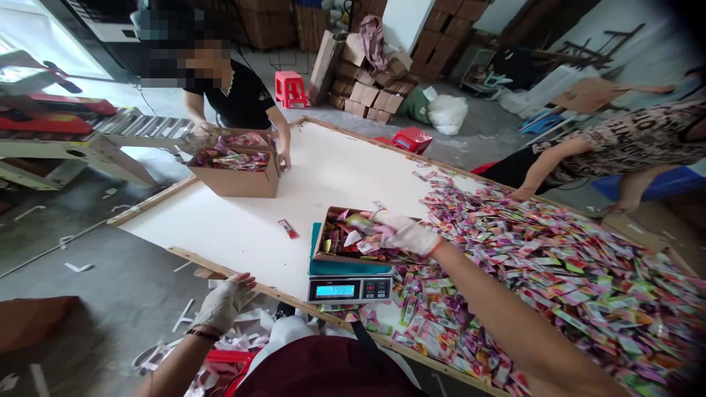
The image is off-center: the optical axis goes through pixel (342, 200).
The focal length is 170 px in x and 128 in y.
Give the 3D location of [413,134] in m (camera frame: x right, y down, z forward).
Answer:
(0.673, -0.824, 1.639)

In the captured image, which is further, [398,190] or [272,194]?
[398,190]

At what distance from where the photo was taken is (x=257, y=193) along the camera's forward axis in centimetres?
72.5

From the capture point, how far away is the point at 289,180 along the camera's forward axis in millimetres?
860

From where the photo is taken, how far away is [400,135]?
5.454 feet

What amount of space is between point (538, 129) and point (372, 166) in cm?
417.9

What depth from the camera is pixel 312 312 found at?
52.8 centimetres

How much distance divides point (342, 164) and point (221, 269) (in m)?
0.851

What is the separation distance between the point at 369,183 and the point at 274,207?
533 millimetres

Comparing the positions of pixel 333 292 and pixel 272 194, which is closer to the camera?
pixel 333 292

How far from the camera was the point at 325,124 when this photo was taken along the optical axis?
121.3 cm

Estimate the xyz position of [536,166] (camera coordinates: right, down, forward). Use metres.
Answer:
(0.978, -0.221, 0.869)

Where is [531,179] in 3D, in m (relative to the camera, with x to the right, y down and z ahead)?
(0.993, -0.139, 0.905)

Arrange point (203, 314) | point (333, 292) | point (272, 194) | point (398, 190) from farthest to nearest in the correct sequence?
point (398, 190)
point (272, 194)
point (333, 292)
point (203, 314)

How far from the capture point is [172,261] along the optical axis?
1.144 m

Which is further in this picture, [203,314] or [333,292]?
[333,292]

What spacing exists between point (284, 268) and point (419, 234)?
20.65 inches

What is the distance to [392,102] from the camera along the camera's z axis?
7.209 ft

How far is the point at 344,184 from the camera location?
947 millimetres

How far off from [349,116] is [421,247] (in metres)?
2.717

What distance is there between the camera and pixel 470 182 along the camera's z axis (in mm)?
1122

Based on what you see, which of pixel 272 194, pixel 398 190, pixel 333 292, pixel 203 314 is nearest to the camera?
pixel 203 314

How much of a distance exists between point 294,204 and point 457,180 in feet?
3.341
